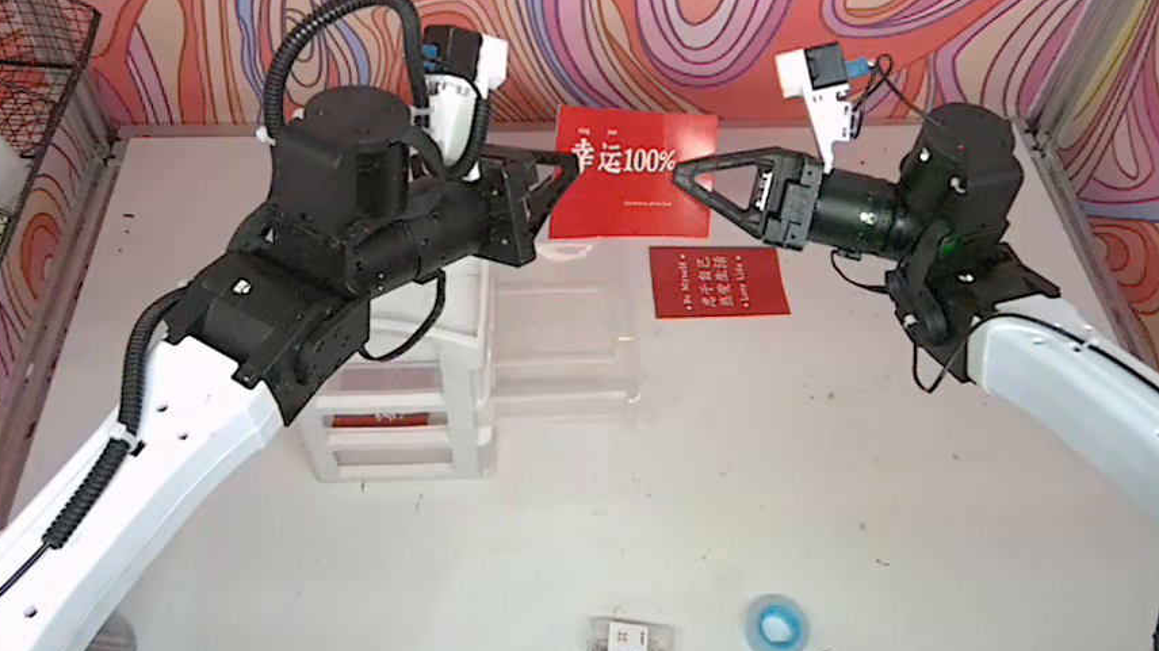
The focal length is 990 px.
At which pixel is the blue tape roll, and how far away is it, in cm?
(779, 627), 84.6 cm
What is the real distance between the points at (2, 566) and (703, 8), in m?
0.926
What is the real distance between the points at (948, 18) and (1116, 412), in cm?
73.4
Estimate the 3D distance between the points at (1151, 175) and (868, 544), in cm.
53.0
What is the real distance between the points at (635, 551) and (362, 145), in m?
0.549
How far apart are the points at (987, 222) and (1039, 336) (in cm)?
8.8
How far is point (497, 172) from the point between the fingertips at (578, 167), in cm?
11.1
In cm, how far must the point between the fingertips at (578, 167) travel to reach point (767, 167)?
13.6
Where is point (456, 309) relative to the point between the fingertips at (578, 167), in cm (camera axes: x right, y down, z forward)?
-9.4, 10.9, 13.0
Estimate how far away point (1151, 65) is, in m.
1.070
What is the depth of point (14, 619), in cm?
41.3
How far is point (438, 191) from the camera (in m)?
0.597
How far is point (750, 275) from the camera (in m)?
1.090
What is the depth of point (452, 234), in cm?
59.2
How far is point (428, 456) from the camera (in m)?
0.918
